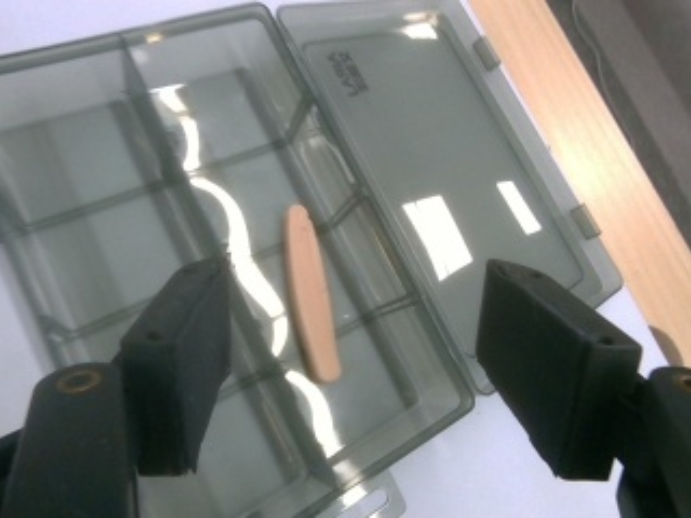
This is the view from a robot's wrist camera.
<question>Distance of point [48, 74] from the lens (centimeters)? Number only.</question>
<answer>17.4</answer>
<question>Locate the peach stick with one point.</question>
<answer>[307, 294]</answer>
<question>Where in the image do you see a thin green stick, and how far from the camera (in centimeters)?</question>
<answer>Not in view.</answer>
